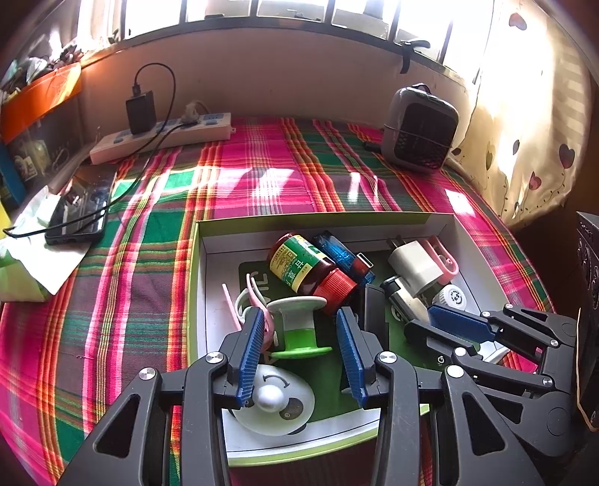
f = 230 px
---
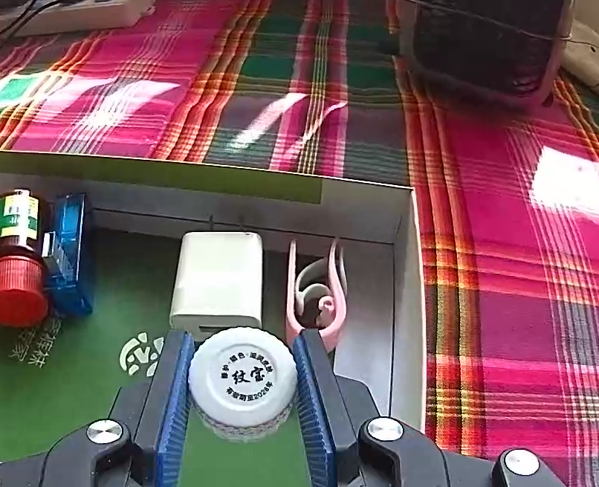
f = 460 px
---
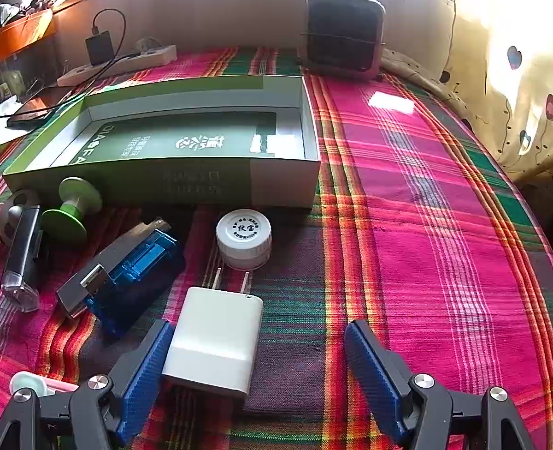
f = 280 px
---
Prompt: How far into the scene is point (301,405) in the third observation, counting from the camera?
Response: 96 mm

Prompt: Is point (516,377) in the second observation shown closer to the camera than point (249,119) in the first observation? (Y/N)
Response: Y

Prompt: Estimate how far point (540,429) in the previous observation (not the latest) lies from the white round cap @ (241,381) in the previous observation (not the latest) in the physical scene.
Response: 126 mm

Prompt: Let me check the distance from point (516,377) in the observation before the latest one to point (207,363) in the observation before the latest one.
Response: 129 mm

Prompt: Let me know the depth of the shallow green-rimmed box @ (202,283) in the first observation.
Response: 144 mm

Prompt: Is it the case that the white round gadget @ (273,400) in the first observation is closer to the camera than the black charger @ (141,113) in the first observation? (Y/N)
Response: Y

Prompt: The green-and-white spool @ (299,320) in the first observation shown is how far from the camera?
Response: 112 mm

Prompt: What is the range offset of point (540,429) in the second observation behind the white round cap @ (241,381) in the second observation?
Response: 46 mm

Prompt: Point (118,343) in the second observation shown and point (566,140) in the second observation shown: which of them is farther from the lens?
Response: Point (566,140) in the second observation shown

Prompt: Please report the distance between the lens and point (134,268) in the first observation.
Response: 151 mm

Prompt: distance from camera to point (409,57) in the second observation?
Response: 296 mm

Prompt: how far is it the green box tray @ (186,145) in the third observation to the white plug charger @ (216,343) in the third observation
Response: 171 mm

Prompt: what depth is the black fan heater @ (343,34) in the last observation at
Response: 318 mm

